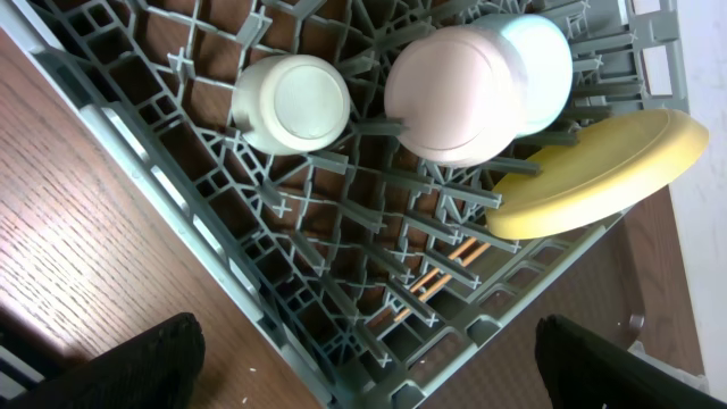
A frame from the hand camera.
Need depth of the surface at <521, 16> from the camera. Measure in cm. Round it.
About 31 centimeters from the camera.

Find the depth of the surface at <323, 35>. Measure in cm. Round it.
It's roughly 33 centimeters from the lens.

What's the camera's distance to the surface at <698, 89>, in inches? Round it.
It's about 19 inches away.

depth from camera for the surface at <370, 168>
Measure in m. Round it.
Roughly 0.37 meters from the viewpoint.

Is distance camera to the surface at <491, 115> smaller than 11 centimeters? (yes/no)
no

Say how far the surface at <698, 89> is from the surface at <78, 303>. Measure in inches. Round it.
I get 29 inches.

